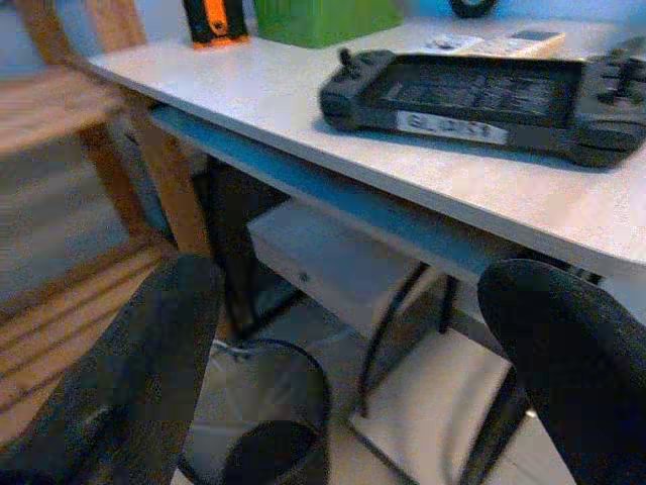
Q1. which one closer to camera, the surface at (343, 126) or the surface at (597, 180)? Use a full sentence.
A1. Comparing how far the surface at (343, 126) and the surface at (597, 180) are from the camera, the nearer is the surface at (597, 180).

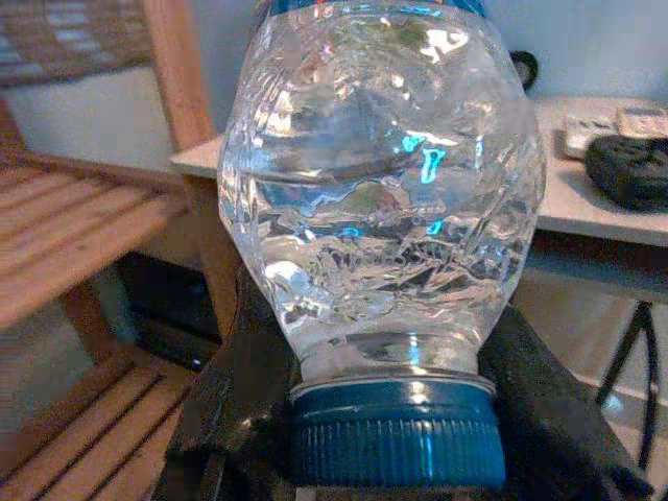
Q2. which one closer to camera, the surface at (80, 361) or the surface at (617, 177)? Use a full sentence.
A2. Comparing how far the surface at (80, 361) and the surface at (617, 177) are from the camera, the nearer is the surface at (617, 177).

